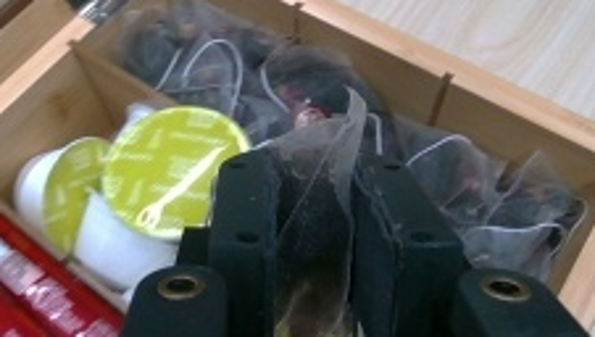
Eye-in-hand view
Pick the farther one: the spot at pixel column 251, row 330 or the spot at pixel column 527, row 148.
I think the spot at pixel column 527, row 148.
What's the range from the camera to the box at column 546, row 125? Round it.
About 8 inches.
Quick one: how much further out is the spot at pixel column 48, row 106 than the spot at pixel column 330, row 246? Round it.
It's 6 inches farther away.
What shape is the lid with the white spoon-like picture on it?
Round
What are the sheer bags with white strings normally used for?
They look like tea bags, which are used to brew tea in hot water.
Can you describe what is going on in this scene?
A black two-fingered gripper is holding a sheer mesh bag above a wooden box with compartments. The box holds more mesh bags with white strings, some small white tubs with yellow-green lids, and red packets. The box sits on a pale wood-grain surface.
